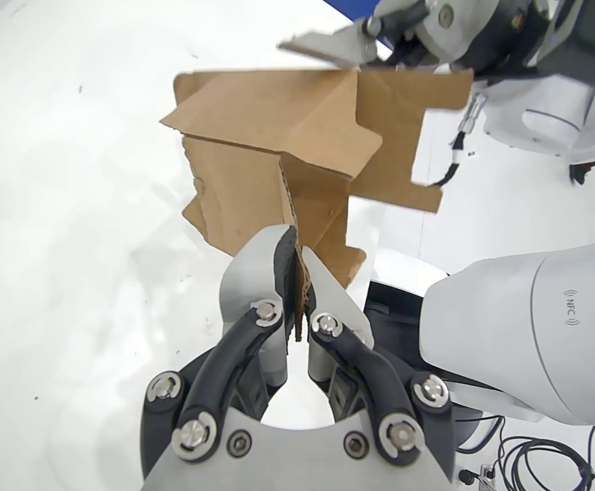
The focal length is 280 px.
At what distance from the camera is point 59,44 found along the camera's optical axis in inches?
12.57

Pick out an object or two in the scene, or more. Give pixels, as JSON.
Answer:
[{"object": "carton", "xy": [295, 125]}]

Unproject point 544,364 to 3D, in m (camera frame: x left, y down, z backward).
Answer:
(-0.267, 0.128, -0.278)

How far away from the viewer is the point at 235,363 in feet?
0.24

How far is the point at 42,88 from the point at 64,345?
0.29 meters

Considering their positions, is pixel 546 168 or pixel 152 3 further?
pixel 546 168

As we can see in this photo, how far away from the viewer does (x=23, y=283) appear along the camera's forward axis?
9.97 inches

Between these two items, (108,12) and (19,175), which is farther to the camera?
(108,12)

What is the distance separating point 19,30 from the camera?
0.994 feet

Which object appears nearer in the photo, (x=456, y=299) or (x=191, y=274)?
(x=191, y=274)

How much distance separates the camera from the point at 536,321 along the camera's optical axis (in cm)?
29.6

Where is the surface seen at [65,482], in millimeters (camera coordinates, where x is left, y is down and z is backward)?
(216, 219, -225)

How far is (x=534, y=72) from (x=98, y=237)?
396 mm

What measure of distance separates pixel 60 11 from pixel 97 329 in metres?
0.41

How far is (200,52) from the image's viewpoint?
39.6 cm

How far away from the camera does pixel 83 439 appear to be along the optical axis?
240 mm

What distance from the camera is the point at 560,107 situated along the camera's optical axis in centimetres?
19.8

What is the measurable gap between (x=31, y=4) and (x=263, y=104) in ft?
1.43
